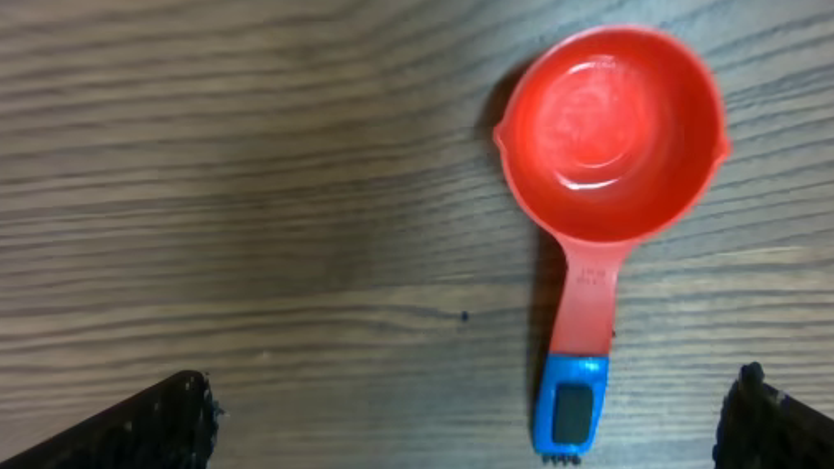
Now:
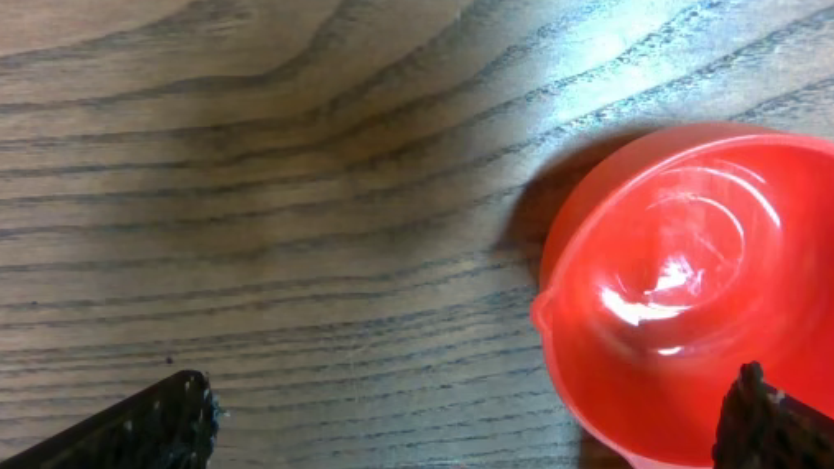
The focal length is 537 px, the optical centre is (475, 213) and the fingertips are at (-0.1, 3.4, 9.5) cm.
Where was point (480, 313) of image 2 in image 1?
[468, 170]
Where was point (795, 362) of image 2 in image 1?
[656, 181]
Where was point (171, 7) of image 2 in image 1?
out of view
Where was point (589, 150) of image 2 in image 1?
[533, 58]
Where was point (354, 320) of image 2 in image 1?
[384, 175]
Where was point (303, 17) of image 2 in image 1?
out of view
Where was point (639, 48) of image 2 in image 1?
out of view
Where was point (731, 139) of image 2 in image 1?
[596, 30]
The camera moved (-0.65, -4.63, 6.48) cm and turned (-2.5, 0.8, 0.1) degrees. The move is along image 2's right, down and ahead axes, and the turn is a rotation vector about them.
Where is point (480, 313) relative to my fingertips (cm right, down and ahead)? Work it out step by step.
Same point in image 1: (468, 170)
Lens distortion: small
With the camera's turn undone = (468, 170) rotated by (2.5, -0.8, -0.1) degrees = (460, 146)
Parallax in y = 146 − 313 = -167 px
Pixels from centre = 146 − 213 = -67 px
Depth = (focal length × move down − pixels from centre × move ahead) / parallax = (537 × (-4.63) − (-67) × 6.48) / (-167) = (-2486.31 − (-434.16)) / (-167) = -2052.15 / (-167) = 12.3 cm
Right of the camera = (x − centre x) × depth / focal length = (480 − 475) × 12.3 / 537 = 0.1 cm
Down from the camera = (y − centre y) × depth / focal length = (313 − 213) × 12.3 / 537 = 2.3 cm
From the fingertips = (right, down, depth) − fingertips = (0.1, 2.3, 12.3) − (-0.1, 3.4, 9.5) = (0.2, -1.1, 2.8) cm
Between the fingers? no
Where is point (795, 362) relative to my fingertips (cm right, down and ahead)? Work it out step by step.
Same point in image 1: (656, 181)
Lens distortion: small
With the camera's turn undone = (656, 181) rotated by (2.5, -0.8, -0.1) degrees = (648, 157)
Parallax in y = 157 − 362 = -205 px
Pixels from centre = 157 − 213 = -56 px
Depth = (focal length × move down − pixels from centre × move ahead) / parallax = (537 × (-4.63) − (-56) × 6.48) / (-205) = (-2486.31 − (-362.88)) / (-205) = -2123.43 / (-205) = 10.4 cm
Right of the camera = (x − centre x) × depth / focal length = (795 − 475) × 10.4 / 537 = 6.2 cm
Down from the camera = (y − centre y) × depth / focal length = (362 − 213) × 10.4 / 537 = 2.9 cm
From the fingertips = (right, down, depth) − fingertips = (6.2, 2.9, 10.4) − (-0.1, 3.4, 9.5) = (6.3, -0.5, 0.9) cm
Between the fingers? no
